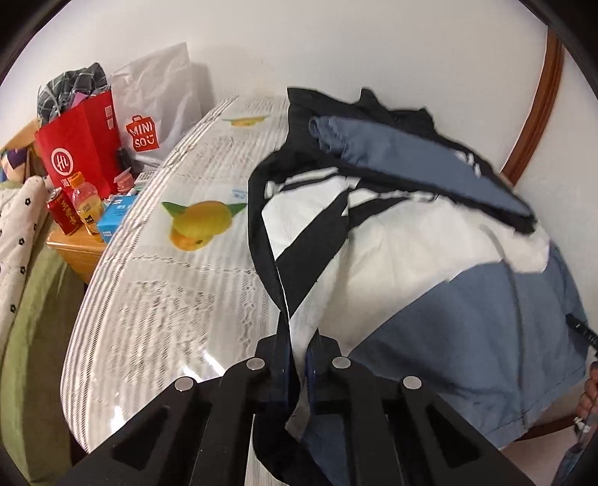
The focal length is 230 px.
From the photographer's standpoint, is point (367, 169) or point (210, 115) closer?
point (367, 169)

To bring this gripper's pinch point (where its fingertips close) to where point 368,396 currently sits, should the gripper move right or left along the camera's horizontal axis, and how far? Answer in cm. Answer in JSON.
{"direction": "right", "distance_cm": 2.3}

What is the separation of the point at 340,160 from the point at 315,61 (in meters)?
0.363

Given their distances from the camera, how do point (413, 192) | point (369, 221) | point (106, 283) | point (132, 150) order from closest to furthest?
1. point (106, 283)
2. point (369, 221)
3. point (413, 192)
4. point (132, 150)

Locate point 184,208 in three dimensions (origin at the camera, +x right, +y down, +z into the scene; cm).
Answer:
(-10.4, -4.9, 19.6)

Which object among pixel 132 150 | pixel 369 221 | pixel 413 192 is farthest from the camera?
pixel 132 150

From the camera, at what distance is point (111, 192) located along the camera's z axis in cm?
41.4

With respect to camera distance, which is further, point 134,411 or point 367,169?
point 367,169

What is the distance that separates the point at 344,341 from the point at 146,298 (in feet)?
0.459

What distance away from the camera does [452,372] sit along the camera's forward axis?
0.115 metres

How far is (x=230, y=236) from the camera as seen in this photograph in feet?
0.600

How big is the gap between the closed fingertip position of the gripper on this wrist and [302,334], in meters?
0.027

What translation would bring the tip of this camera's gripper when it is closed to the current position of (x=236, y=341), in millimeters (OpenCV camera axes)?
(-36, 16, 4)

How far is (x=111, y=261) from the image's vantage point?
0.500ft

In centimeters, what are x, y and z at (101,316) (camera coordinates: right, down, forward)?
(-14.6, 4.2, 12.4)

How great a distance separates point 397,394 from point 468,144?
2.578 ft

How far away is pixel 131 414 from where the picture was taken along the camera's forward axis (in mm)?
92

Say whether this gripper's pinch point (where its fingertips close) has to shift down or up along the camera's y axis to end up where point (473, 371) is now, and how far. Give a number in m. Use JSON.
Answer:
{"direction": "down", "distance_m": 0.042}

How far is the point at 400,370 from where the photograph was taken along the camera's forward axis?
0.121m

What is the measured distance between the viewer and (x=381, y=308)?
15.6cm

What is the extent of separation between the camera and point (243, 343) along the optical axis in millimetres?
134

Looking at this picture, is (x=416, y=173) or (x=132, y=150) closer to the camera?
(x=416, y=173)

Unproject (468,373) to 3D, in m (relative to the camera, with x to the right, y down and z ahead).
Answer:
(0.119, 0.078, 0.111)

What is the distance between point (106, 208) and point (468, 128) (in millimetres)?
948

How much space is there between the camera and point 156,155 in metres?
0.441

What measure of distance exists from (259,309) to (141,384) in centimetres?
9.7

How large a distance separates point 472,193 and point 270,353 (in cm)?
38.3
